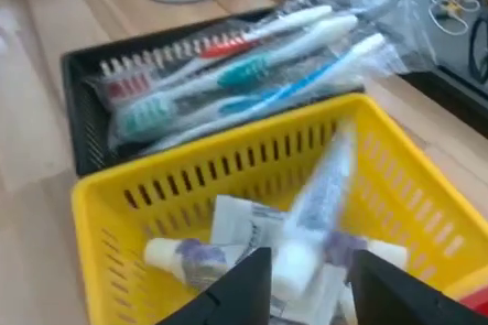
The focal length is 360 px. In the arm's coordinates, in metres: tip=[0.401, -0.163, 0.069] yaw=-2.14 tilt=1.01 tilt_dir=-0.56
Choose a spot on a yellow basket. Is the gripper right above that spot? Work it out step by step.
Yellow basket: at (111, 197)
Where the gripper would land: (312, 321)
Gap right in the image ≈ -0.093 m
Gap up in the image ≈ 0.050 m
Image right, in the arm's axes = (cos(yaw), sin(yaw)) = (cos(-2.14), sin(-2.14)) = (-0.539, -0.842)
Image up, in the arm's axes = (-sin(yaw), cos(yaw)) = (0.842, -0.539)
Move = gap right · image right + gap up · image up = -0.093 · (-0.539, -0.842) + 0.050 · (0.842, -0.539) = (0.092, 0.051) m
New position = tip + move = (0.401, -0.163) + (0.092, 0.051) = (0.493, -0.112) m
Length of the move = √(0.092² + 0.051²) = 0.105 m
Lined up (within 0.02 m)? 0.105 ≥ 0.02, so no
